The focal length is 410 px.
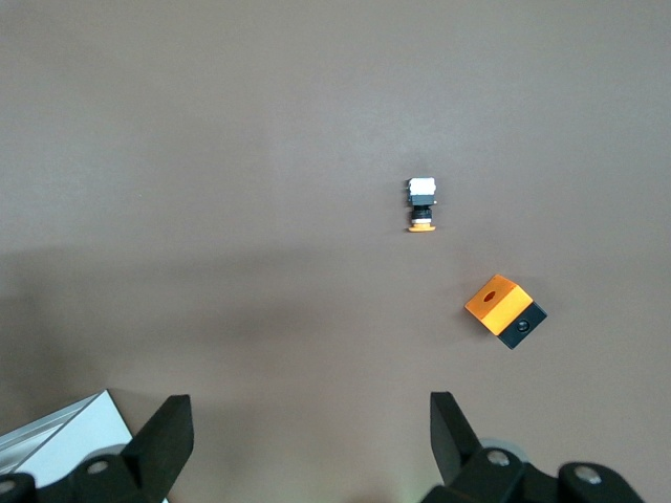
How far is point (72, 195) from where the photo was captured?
1.954ft

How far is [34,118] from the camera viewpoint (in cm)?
57.6

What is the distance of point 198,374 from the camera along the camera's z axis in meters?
0.645

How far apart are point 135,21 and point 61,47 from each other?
0.112 meters

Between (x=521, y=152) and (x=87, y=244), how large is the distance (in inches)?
26.07

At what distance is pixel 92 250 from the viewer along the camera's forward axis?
2.000 feet

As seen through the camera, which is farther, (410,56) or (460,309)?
(460,309)

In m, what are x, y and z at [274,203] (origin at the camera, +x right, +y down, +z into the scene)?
(-0.095, -0.073, 0.603)

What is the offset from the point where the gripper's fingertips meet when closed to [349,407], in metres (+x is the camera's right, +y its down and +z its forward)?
(0.030, 0.191, 0.496)

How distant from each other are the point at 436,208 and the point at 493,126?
0.467 ft

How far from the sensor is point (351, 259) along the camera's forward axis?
2.027 ft

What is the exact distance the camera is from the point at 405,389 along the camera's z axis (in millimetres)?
656

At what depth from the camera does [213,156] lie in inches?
23.22

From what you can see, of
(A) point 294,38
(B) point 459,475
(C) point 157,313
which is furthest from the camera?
(C) point 157,313

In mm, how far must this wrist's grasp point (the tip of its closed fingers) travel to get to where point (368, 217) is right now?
461

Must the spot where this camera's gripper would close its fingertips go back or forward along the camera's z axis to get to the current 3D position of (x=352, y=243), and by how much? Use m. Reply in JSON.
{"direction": "forward", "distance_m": 0.450}

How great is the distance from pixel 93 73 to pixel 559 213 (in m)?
0.708

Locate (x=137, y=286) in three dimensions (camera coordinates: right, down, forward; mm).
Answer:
(-307, 51, 620)

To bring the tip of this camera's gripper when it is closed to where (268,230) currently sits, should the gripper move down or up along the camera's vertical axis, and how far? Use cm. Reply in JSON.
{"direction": "up", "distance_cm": 9.4}

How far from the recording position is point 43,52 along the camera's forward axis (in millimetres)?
562

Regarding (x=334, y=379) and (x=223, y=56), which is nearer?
(x=223, y=56)

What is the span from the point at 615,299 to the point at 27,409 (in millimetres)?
955

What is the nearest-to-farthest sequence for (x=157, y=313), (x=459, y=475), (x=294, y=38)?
1. (x=459, y=475)
2. (x=294, y=38)
3. (x=157, y=313)

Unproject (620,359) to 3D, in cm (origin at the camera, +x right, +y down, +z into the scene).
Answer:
(45.7, 17.3, 65.1)

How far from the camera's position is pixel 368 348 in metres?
0.643

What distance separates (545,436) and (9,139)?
37.47 inches

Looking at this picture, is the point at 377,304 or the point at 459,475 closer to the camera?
the point at 459,475
